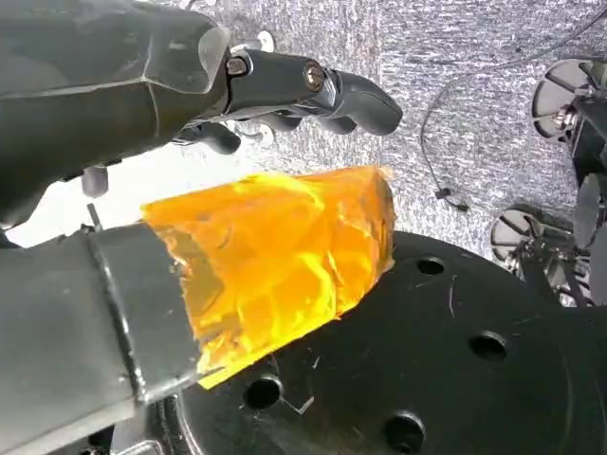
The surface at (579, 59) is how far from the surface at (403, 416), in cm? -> 47.3 centimetres
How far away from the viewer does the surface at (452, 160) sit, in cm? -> Maybe 56.1 centimetres.
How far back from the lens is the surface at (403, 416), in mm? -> It's 84 millimetres away.
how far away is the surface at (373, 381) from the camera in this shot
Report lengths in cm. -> It's roughly 9.0 centimetres from the lens.
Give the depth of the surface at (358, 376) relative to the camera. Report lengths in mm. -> It's about 92 millimetres away.
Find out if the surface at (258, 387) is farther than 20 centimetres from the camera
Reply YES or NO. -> NO
